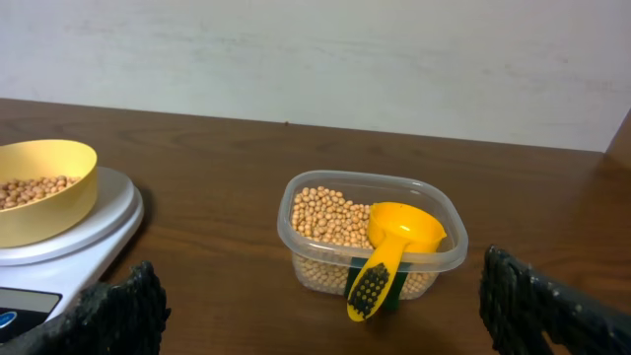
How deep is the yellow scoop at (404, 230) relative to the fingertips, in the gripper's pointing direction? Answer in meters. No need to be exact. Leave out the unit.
0.17
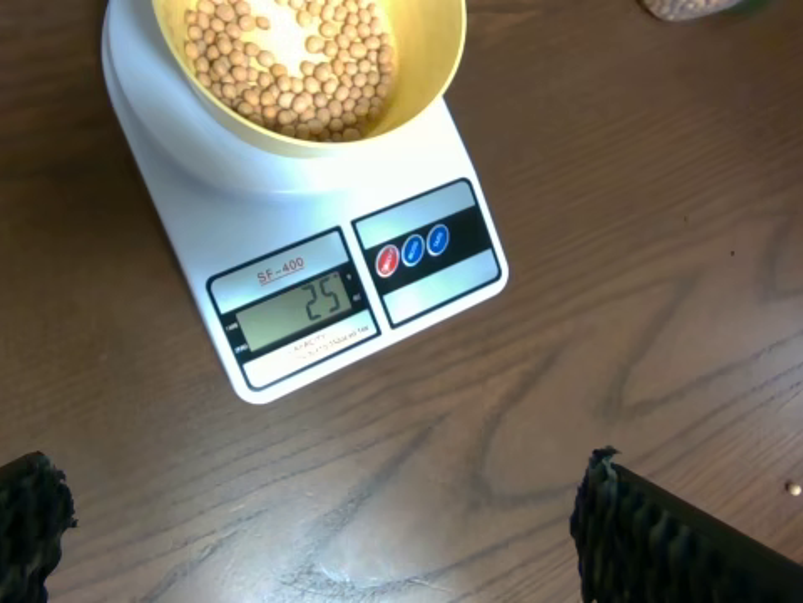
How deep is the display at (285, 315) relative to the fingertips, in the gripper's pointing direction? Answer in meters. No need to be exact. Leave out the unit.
0.15
